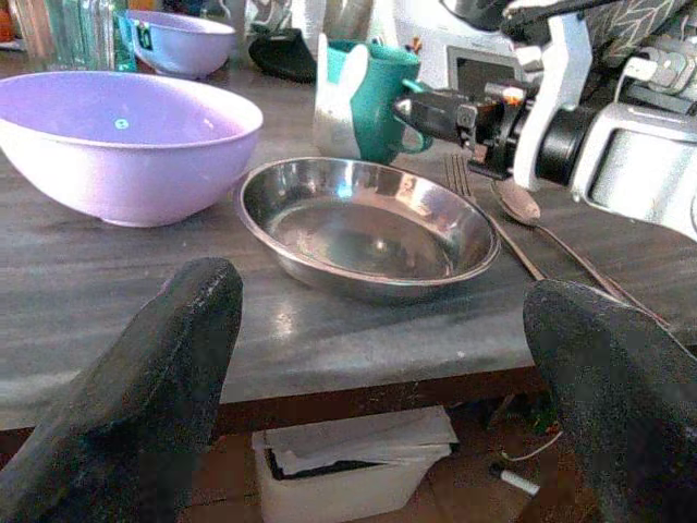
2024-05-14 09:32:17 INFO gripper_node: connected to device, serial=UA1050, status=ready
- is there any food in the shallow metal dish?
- No, the metal dish is empty.
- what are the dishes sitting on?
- A grey, streaky tabletop
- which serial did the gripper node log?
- UA1050
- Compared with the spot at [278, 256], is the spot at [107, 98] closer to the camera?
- No.
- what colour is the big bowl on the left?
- Light purple
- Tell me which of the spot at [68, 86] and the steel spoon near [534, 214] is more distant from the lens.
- The steel spoon near [534, 214].
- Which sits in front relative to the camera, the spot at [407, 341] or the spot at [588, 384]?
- The spot at [588, 384].
